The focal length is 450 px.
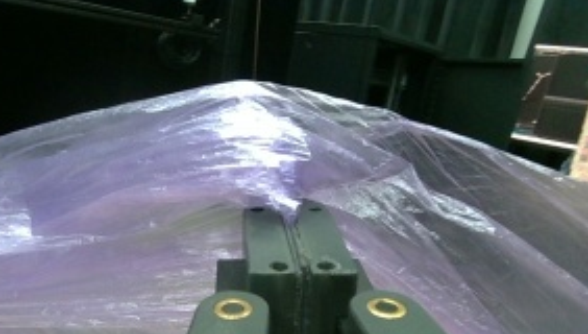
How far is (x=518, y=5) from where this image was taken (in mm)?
2051

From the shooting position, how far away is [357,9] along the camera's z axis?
2.333 meters

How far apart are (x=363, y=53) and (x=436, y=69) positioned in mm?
569

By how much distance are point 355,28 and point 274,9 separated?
0.942 feet

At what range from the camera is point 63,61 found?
4.366ft

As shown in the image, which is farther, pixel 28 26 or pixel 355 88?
pixel 355 88

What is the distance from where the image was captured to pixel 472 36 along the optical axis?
211.1 centimetres

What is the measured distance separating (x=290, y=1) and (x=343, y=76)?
314 millimetres

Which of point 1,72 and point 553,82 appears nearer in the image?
point 1,72

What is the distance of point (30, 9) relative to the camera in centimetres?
123.6

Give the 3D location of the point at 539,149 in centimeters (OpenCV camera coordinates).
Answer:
(85.4, -5.8, 170.3)

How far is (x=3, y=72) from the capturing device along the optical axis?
1.217m

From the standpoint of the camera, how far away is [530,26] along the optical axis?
6.597 ft

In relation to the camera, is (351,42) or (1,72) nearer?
(1,72)

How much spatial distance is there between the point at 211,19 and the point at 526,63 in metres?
1.085

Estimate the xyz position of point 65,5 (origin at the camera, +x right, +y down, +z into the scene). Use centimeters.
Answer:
(-66.5, -47.2, 128.3)

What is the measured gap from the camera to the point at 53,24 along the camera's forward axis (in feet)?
4.219

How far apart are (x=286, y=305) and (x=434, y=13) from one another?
7.766 feet

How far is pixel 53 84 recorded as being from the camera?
1323 mm

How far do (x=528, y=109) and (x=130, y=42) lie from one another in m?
1.424

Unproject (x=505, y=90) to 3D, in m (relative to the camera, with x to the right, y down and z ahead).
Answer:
(0.724, -0.259, 1.676)
